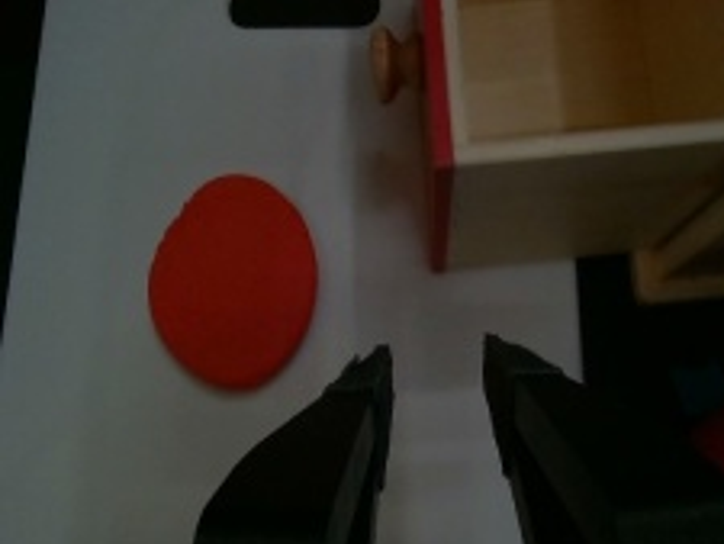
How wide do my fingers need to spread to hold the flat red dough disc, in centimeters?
About 6.7 centimeters.
